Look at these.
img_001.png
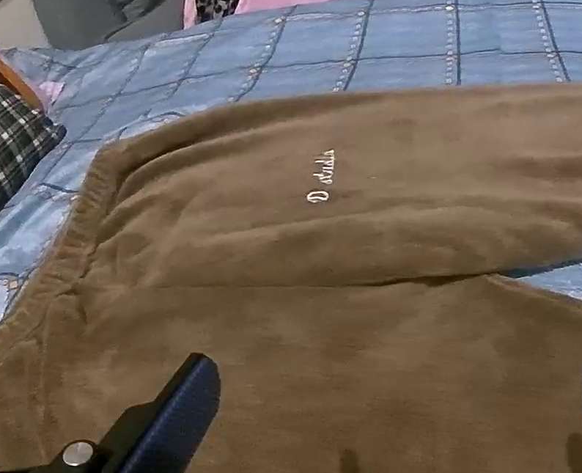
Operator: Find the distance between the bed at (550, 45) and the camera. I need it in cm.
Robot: 46.9
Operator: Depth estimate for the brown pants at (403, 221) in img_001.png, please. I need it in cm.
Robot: 28.7
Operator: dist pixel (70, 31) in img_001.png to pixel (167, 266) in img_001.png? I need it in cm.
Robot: 115.8
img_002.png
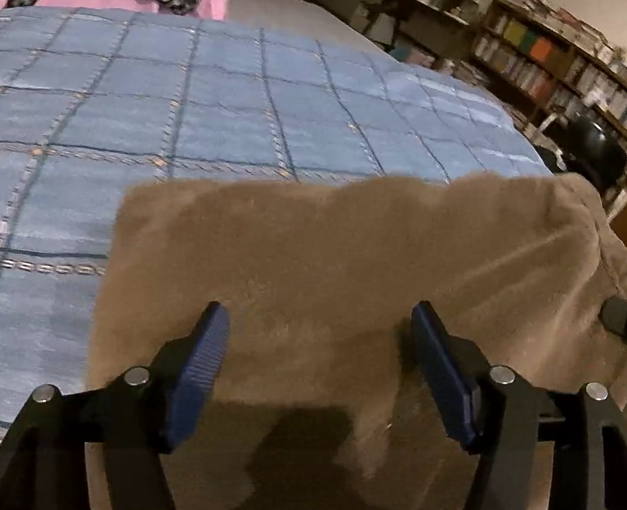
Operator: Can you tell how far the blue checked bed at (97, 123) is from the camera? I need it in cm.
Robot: 29.8
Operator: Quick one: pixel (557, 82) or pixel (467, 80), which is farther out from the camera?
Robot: pixel (467, 80)
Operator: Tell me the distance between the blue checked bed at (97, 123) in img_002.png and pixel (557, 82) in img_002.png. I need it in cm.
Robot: 258.2
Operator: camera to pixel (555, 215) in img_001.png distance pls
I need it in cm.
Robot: 25.8
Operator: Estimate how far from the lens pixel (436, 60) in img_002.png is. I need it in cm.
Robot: 252.4
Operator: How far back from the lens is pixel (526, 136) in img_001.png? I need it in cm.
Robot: 34.1
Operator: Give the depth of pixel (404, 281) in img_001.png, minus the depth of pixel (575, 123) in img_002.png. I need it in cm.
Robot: -112.2
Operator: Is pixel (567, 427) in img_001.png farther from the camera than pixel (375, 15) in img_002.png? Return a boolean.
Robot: false
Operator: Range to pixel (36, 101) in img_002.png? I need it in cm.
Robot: 27.7
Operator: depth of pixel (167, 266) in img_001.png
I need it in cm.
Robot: 33.9
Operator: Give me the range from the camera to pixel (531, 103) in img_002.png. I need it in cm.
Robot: 193.5
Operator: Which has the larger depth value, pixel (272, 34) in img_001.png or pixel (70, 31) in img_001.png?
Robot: pixel (70, 31) in img_001.png
